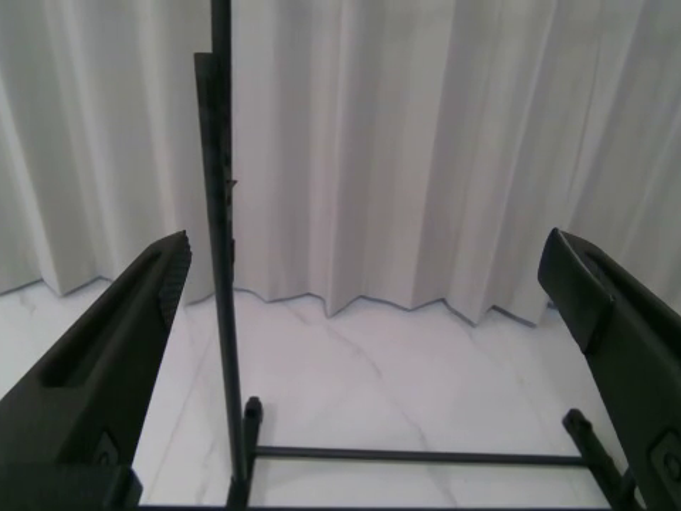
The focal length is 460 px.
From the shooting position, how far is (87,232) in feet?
4.157

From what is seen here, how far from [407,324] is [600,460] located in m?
0.551

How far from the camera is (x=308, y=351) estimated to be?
1169 mm

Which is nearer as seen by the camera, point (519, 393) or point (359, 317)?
point (519, 393)

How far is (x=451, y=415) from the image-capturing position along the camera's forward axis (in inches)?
40.28

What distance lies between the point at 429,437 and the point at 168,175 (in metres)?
0.877

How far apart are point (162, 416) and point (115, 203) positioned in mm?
587

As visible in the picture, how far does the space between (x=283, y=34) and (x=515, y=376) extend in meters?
0.989

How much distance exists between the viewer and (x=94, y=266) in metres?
1.317

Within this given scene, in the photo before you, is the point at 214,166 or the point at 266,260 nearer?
the point at 214,166

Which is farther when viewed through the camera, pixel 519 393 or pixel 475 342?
pixel 475 342

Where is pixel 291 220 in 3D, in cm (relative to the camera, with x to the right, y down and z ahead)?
(-13.2, -9.3, 124.6)

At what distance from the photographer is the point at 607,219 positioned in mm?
1228

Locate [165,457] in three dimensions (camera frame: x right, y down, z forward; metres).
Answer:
(-0.335, 0.388, 0.861)

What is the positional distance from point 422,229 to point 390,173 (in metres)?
0.169

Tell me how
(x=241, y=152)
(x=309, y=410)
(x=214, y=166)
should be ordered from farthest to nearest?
1. (x=241, y=152)
2. (x=309, y=410)
3. (x=214, y=166)

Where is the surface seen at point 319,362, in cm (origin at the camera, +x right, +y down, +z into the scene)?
(-5.0, 26.8, 113.5)

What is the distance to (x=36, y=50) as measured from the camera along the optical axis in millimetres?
1047

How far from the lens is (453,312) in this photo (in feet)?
4.469

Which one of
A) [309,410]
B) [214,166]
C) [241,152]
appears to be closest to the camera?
[214,166]

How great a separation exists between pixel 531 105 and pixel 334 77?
46.3 centimetres

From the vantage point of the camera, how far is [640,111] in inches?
43.12

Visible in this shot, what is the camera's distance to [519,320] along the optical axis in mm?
1353
